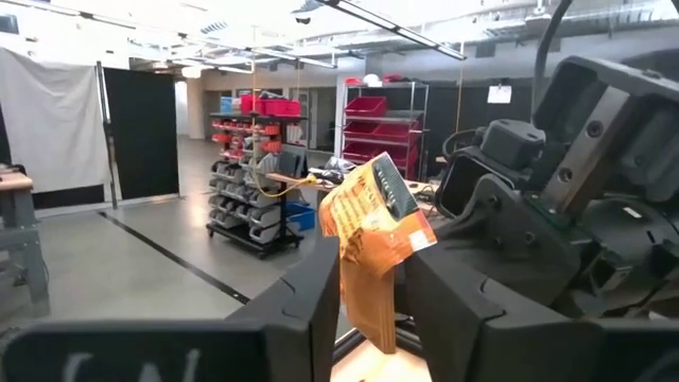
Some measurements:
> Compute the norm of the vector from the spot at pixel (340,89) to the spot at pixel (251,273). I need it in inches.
Around 148.2 in
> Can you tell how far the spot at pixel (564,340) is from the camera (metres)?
Around 0.040 m
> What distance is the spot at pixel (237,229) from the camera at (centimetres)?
Around 340.7 cm
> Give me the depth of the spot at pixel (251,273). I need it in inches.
Around 112.1 in
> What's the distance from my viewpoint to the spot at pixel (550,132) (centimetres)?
Around 15.6 cm
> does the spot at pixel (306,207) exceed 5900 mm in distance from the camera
No
